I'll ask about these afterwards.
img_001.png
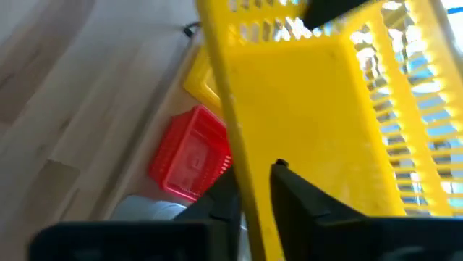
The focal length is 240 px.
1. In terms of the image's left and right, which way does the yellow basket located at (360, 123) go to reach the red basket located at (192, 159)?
Left.
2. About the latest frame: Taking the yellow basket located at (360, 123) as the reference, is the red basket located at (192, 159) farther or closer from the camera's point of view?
Farther.
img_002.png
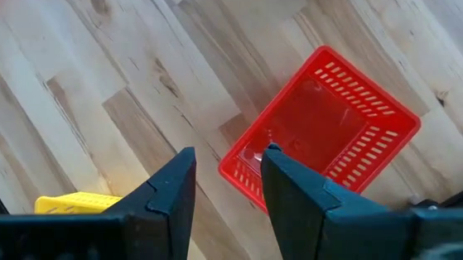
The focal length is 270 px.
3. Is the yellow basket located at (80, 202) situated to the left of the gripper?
Yes.
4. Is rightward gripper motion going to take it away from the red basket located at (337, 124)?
No.
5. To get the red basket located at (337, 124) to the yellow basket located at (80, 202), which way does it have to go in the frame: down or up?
Down.
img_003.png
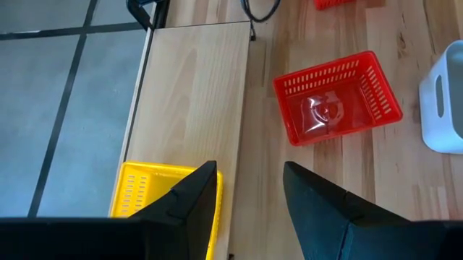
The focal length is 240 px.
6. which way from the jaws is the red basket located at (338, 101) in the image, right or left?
Right.
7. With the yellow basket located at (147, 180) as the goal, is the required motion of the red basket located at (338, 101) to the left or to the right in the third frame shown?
Left.
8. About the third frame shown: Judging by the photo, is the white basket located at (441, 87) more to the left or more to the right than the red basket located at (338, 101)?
Right.
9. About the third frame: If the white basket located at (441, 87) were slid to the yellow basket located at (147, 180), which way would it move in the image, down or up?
Down.
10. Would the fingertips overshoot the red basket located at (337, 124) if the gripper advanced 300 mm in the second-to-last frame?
Yes.
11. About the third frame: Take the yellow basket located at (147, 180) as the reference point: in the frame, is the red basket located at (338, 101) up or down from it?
Up.
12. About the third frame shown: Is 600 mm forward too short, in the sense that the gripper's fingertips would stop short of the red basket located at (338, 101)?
No.
